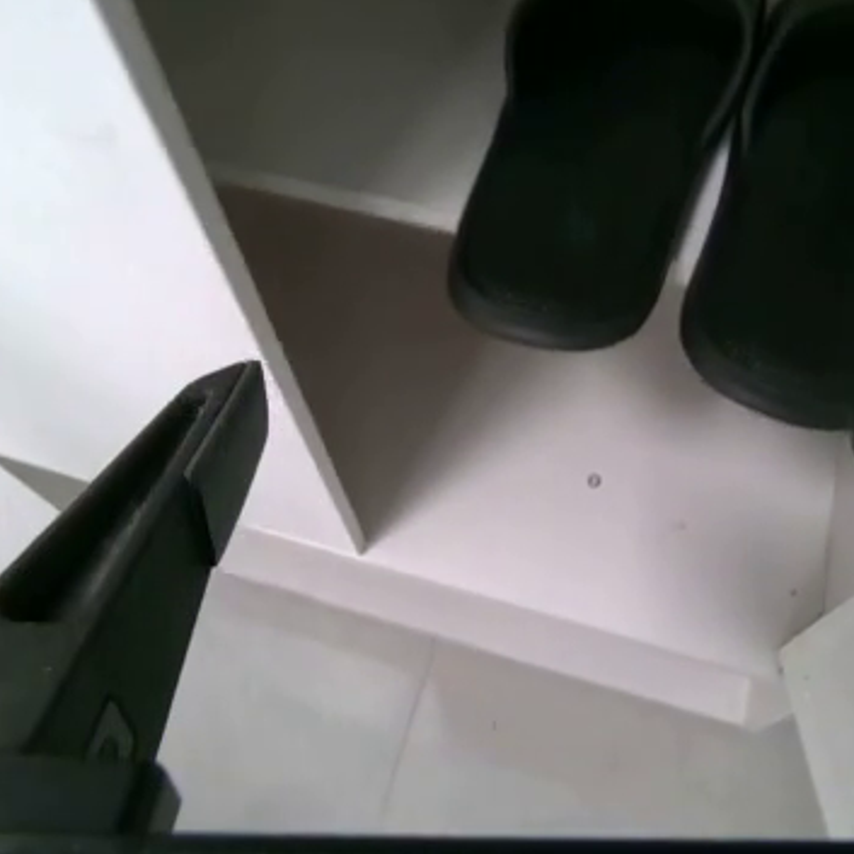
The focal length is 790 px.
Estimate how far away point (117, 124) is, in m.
0.168
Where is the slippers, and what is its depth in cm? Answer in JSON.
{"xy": [601, 165], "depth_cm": 23.5}
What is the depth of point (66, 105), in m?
0.168
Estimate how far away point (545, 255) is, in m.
0.226
